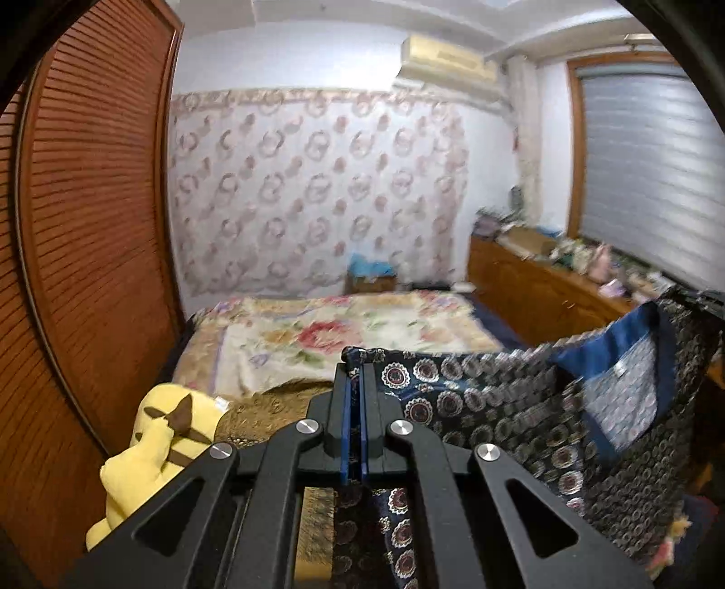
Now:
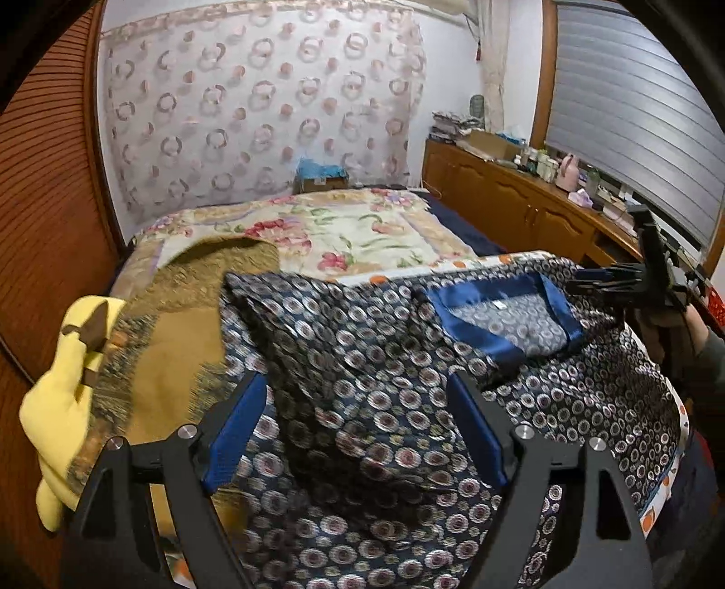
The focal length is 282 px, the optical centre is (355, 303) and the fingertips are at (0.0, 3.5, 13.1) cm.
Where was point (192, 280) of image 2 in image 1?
[289, 410]
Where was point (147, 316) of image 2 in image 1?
[257, 437]
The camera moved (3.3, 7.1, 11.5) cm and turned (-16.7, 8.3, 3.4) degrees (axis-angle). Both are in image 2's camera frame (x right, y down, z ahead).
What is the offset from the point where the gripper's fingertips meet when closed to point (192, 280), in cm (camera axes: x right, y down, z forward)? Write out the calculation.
Match in image 1: (289, 410)
Lens distortion: too large to triangulate
Estimated depth ~ 25.9 cm
Right of the camera ~ -17.1 cm
Down from the camera ~ -2.5 cm
From the fingertips = (right, down, depth) - fingertips = (-17.1, -2.5, 25.9) - (0.0, 3.5, 13.1) = (-17.1, -6.0, 12.8) cm
Would closing now pinch that exact spot? no
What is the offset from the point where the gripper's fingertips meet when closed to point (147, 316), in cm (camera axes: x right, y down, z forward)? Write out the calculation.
Match in image 1: (257, 437)
Lens distortion: too large to triangulate
Estimated depth ~ 21.2 cm
Right of the camera ~ -19.6 cm
Down from the camera ~ 1.2 cm
From the fingertips = (right, down, depth) - fingertips = (-19.6, 1.2, 21.2) - (0.0, 3.5, 13.1) = (-19.6, -2.3, 8.1) cm
Would closing now pinch that exact spot? no
